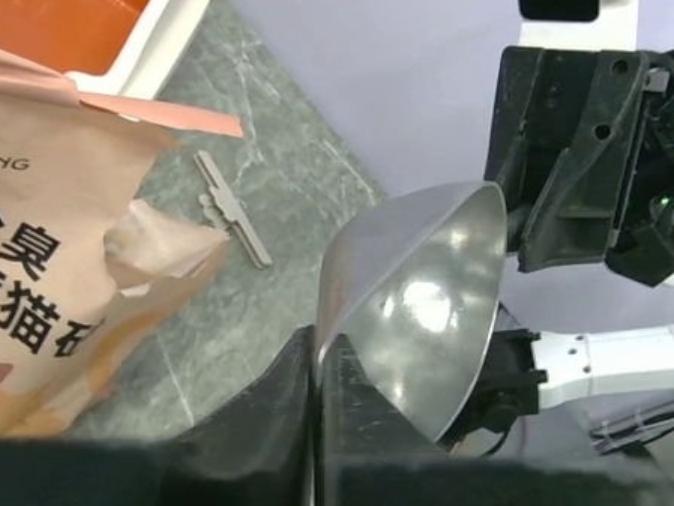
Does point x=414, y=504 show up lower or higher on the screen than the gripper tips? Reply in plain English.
Point x=414, y=504 is lower in the picture.
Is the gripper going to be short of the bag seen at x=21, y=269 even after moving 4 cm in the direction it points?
Yes.
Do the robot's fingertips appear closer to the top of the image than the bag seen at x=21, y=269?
No.
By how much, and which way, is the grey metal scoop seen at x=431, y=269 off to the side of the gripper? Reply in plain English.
About 3.4 cm to the right.
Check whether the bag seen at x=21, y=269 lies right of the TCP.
No.
